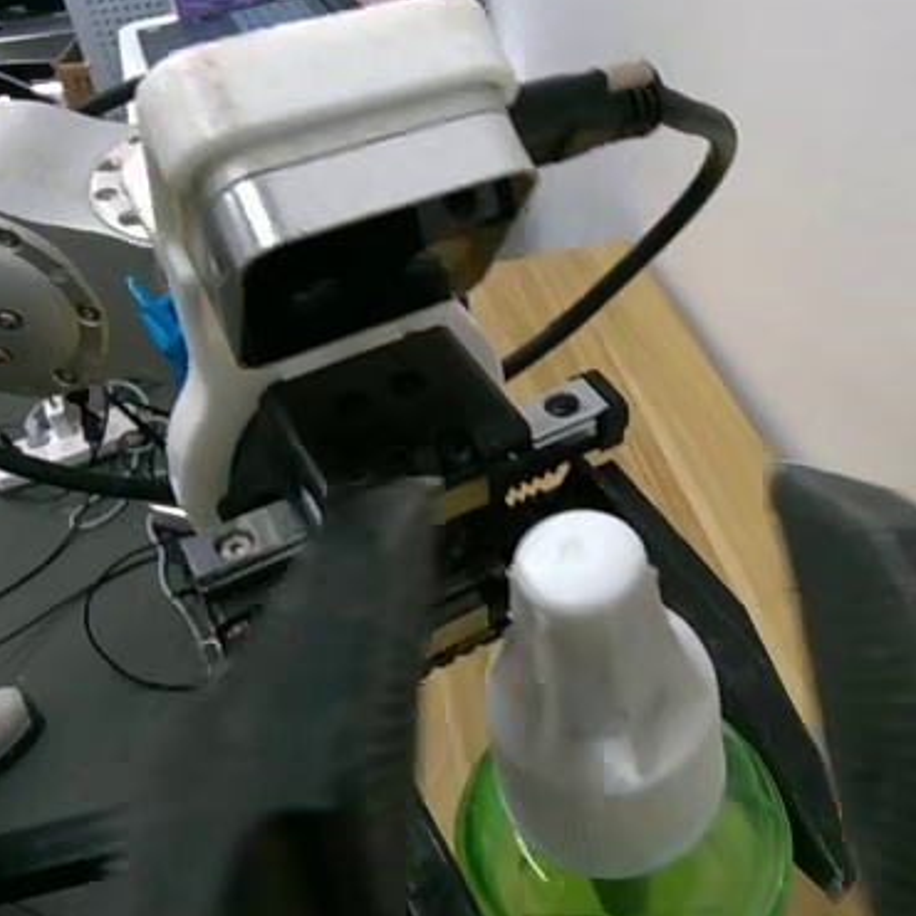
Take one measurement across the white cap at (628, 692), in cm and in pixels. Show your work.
Actual size ~ 2.9 cm
Opposite edges: (489, 702), (717, 686)
Apparent size = sqrt((717 - 489)**2 + (702 - 686)**2) = 229 px
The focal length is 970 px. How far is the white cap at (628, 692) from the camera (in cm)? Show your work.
Distance = focal length * actual size / apparent size = 970 * 2.9 / 229 = 12.3 cm
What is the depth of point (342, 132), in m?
0.111
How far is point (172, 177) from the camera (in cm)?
10.7
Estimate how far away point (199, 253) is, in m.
0.115
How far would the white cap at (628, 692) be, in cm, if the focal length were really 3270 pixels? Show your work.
Distance = focal length * actual size / apparent size = 3270 * 2.9 / 229 = 41.4 cm
